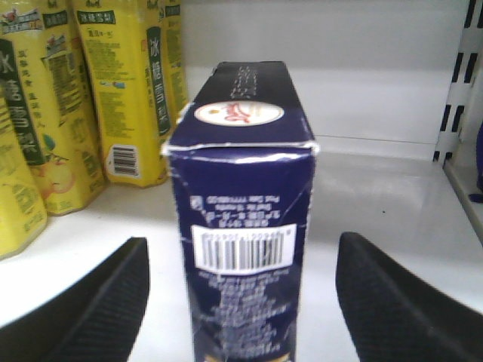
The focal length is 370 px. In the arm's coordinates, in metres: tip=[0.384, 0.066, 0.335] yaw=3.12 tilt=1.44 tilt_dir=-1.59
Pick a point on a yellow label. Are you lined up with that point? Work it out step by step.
Yellow label: at (42, 72)
Where the gripper would land if lowered vertically: (241, 261)
Gap right in the image ≈ -0.135 m
Gap up in the image ≈ 0.170 m
Image right, in the arm's axes = (cos(yaw), sin(yaw)) = (cos(3.12), sin(3.12)) = (-1.000, 0.022)
Image up, in the arm's axes = (-sin(yaw), cos(yaw)) = (-0.022, -1.000)
Move = gap right × image right + gap up × image up = -0.135 × (-1.000, 0.022) + 0.170 × (-0.022, -1.000) = (0.131, -0.173) m
Goal = tip + move = (0.384, 0.066) + (0.131, -0.173) = (0.515, -0.107) m
Distance to move = √(0.131² + (-0.173)²) = 0.217 m
Lined up (within 0.02 m)? 0.217 ≥ 0.02, so no
